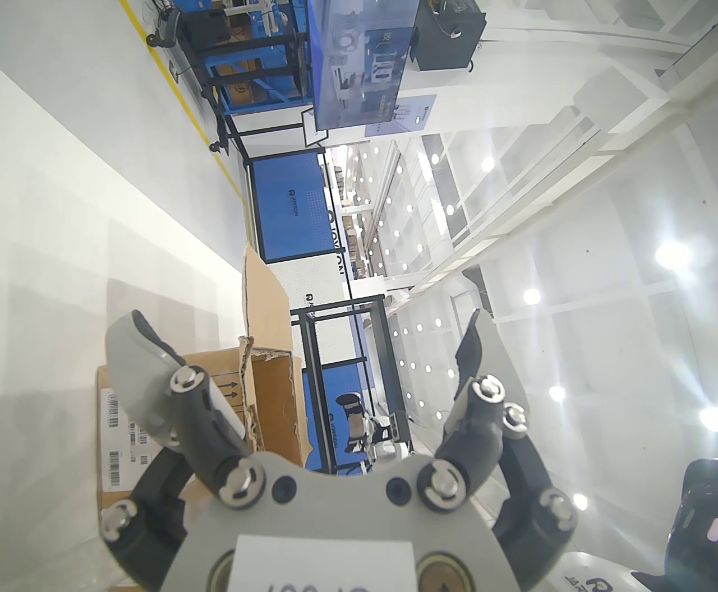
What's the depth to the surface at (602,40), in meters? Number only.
3.055
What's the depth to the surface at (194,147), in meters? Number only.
2.113
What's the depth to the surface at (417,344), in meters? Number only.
6.469
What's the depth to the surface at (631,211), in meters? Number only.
4.175
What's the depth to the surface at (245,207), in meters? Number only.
3.383
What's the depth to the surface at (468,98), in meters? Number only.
3.371
